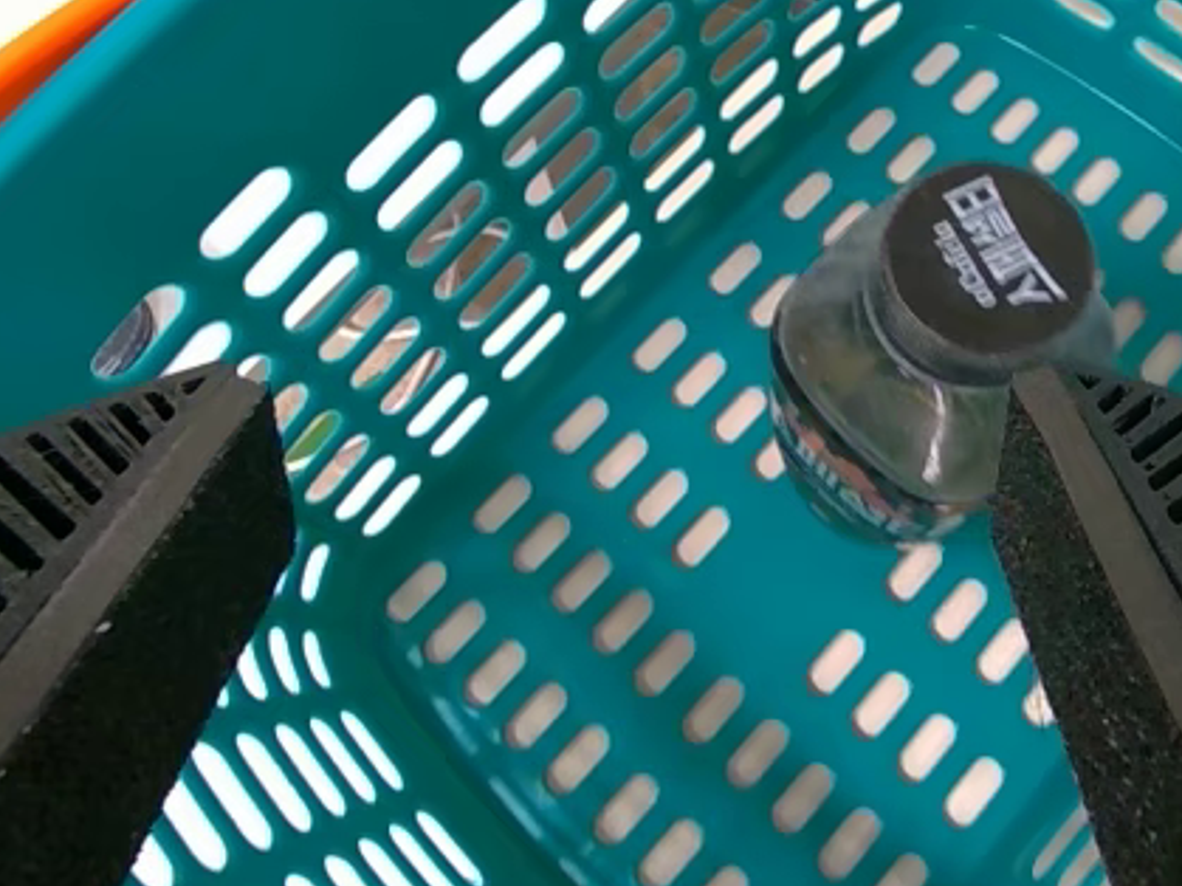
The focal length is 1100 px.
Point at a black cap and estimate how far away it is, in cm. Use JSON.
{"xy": [983, 283], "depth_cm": 19.6}
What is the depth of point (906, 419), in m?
0.218
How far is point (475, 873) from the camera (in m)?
0.290
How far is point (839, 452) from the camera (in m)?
0.240
